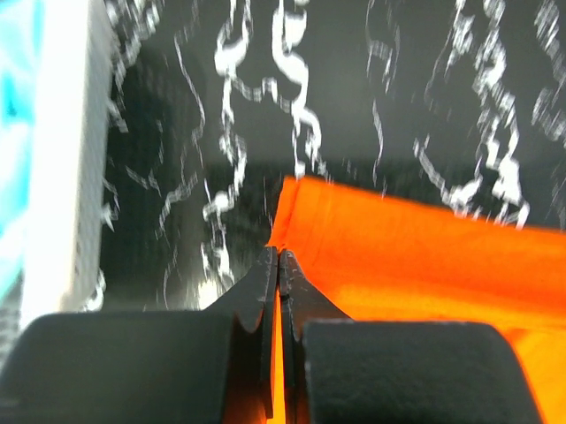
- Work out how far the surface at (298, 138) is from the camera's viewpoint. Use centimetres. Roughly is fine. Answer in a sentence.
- The z-distance from the camera to the surface at (298, 138) is 23 centimetres.
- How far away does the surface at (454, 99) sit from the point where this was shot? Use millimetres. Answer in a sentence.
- The surface at (454, 99) appears at a camera distance of 233 millimetres.
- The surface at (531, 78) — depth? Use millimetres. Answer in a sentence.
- The z-distance from the camera to the surface at (531, 78) is 233 millimetres.
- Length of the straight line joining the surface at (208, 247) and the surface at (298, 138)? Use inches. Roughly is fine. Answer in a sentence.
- Going straight from the surface at (208, 247) to the surface at (298, 138) covers 4 inches.
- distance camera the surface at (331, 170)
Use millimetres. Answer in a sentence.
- The depth of the surface at (331, 170) is 233 millimetres.
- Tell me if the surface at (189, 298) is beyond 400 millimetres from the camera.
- No.
